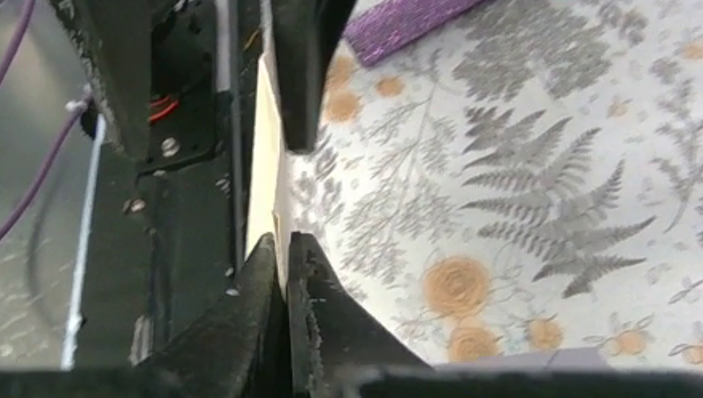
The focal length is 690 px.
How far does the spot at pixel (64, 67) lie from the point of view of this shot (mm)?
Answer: About 666 millimeters
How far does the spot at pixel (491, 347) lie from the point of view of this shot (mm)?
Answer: About 400 millimeters
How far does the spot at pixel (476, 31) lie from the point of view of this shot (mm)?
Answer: About 534 millimeters
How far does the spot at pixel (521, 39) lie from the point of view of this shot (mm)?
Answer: About 515 millimeters
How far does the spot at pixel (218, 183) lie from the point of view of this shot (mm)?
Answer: About 523 millimeters
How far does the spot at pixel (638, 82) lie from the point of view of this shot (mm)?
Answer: About 468 millimeters
